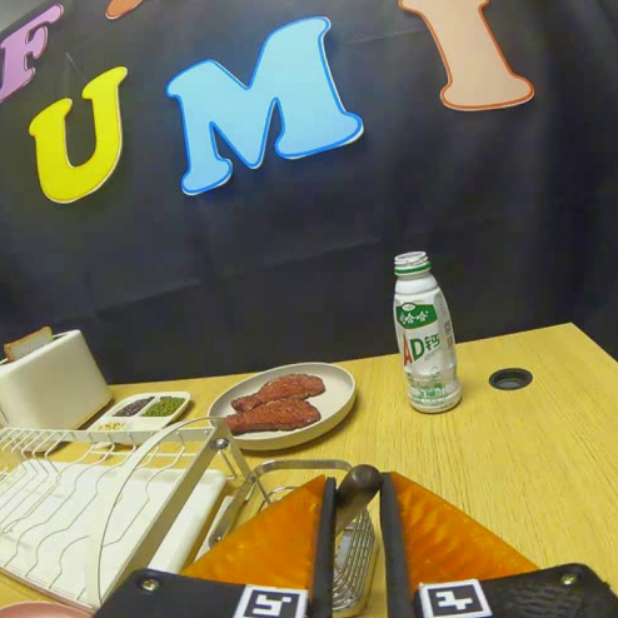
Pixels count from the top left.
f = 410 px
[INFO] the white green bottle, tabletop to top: 0.19 meters
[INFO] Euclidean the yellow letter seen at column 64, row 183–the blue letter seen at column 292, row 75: 0.54 meters
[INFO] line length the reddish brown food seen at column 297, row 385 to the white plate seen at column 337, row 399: 0.07 meters
